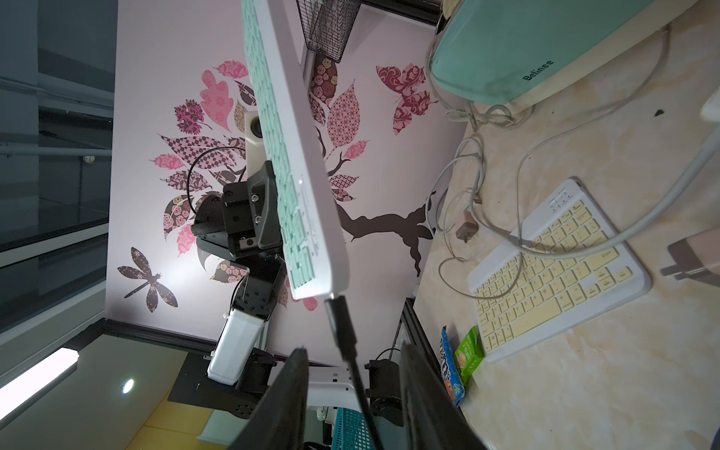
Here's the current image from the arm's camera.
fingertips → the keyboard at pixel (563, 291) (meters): 0.33
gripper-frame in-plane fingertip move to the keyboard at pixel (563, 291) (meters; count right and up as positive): 0.25, -0.12
